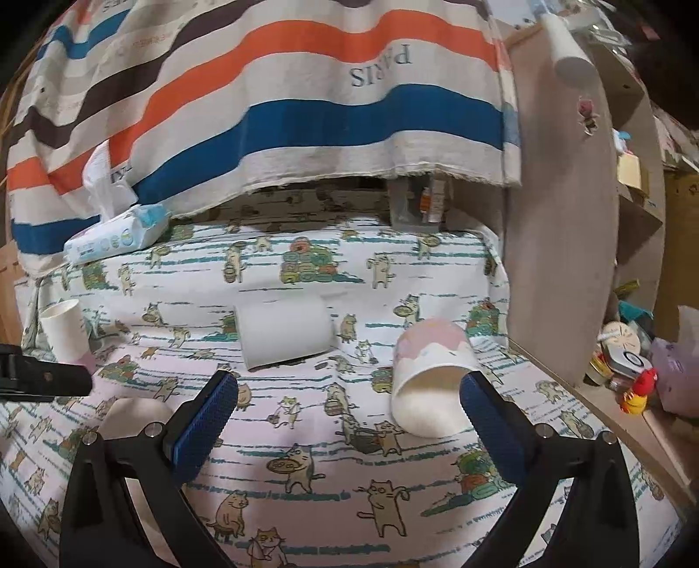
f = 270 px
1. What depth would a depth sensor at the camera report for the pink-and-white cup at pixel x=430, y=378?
That's 23.7 centimetres.
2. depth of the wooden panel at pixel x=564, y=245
Close to 25.0 centimetres.
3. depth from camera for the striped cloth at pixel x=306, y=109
Depth: 27.1 centimetres.
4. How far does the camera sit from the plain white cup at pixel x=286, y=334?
29.7 centimetres, roughly.
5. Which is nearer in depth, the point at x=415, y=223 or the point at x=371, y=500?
The point at x=371, y=500 is closer to the camera.
